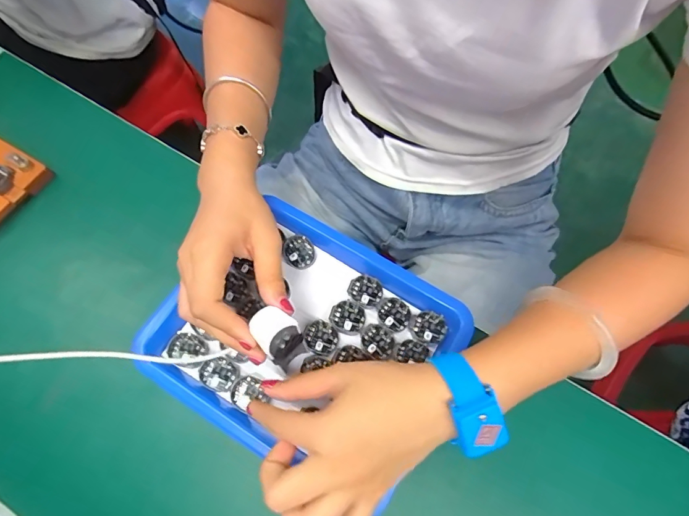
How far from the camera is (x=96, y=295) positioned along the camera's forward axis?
0.356 m

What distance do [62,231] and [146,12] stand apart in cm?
45.0

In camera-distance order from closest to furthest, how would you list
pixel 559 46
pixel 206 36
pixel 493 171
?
pixel 559 46 → pixel 206 36 → pixel 493 171

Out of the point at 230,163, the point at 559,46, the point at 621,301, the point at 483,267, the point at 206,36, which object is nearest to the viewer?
the point at 559,46

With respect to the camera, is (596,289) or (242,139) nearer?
(596,289)

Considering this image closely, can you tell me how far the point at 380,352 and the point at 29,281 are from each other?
0.307 meters

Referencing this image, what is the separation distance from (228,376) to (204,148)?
184 mm

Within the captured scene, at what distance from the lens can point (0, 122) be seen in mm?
436

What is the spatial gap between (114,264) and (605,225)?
57.53 inches

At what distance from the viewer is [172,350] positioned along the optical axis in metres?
0.326

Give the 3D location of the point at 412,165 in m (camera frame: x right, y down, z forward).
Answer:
(0.067, -0.091, 0.410)

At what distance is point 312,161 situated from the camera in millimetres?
513

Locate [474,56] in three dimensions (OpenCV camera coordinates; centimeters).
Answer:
(7.6, -11.7, 24.3)

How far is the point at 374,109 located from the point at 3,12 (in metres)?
0.560

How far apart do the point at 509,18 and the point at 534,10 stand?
0.012 m

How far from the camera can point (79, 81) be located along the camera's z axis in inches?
23.28

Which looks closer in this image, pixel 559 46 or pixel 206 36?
pixel 559 46

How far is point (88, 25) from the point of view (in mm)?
586

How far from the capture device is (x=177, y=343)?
1.076 feet

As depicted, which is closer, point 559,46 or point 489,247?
point 559,46

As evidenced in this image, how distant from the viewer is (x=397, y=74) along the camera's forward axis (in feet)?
0.963

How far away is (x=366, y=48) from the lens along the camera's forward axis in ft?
0.927

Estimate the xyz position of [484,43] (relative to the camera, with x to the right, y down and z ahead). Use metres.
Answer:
(0.078, -0.120, 0.233)
